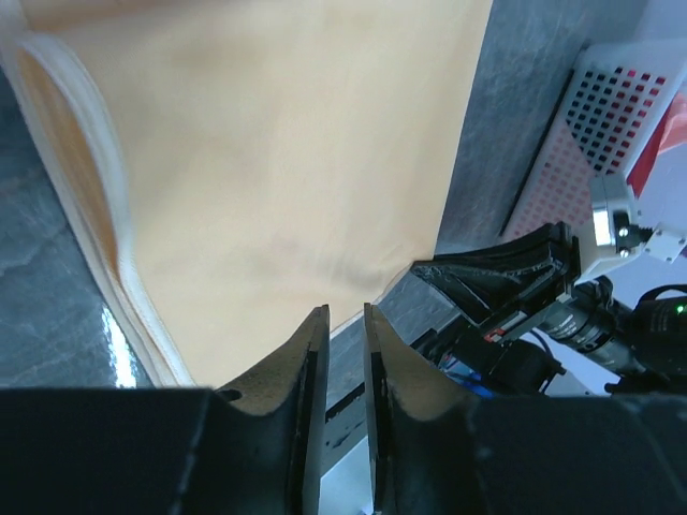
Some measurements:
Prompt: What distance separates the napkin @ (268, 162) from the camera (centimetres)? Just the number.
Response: 20.0

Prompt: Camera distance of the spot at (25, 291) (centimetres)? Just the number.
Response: 14.5

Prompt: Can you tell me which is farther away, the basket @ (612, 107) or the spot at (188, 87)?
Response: basket @ (612, 107)

